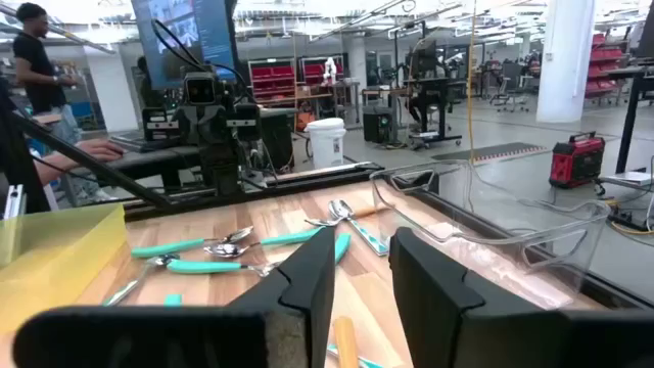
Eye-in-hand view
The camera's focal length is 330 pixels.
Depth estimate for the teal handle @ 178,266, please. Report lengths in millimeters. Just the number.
444
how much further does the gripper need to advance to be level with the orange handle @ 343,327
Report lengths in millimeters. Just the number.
148
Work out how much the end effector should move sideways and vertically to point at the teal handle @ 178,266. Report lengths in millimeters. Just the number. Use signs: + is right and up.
(-217, -201)
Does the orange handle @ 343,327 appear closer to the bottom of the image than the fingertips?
yes
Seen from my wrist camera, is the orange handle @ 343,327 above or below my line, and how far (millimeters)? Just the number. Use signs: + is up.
-177
